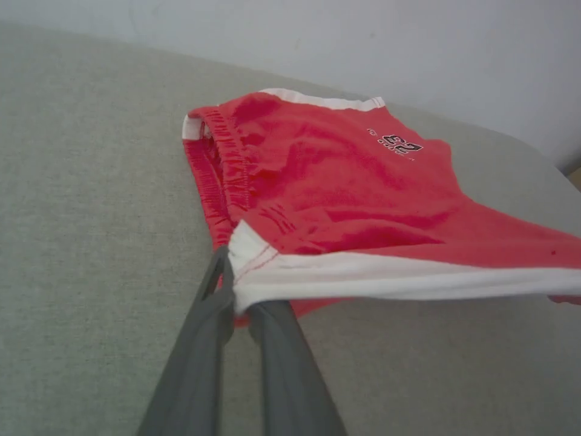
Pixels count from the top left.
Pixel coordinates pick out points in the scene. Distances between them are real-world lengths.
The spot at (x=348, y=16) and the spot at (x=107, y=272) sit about 52 cm from each other.
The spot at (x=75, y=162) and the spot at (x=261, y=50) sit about 41 cm from each other.
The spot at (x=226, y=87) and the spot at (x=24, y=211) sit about 23 cm from each other.
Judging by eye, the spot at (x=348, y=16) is 48 cm from the camera.
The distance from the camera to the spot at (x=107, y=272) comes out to 16 cm.
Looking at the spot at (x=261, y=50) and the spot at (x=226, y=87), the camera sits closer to the spot at (x=226, y=87).
